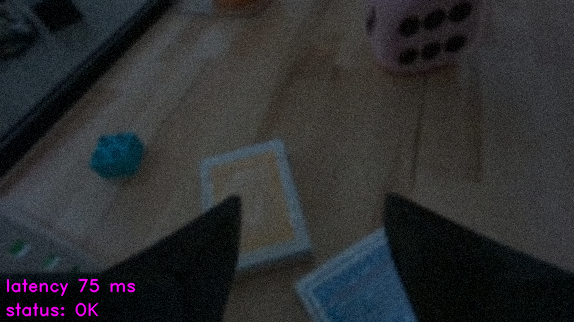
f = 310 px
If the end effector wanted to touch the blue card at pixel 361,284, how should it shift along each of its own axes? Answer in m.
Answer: right: 0.030, down: 0.068 and forward: 0.036
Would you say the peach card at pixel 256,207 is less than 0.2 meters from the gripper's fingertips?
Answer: Yep.
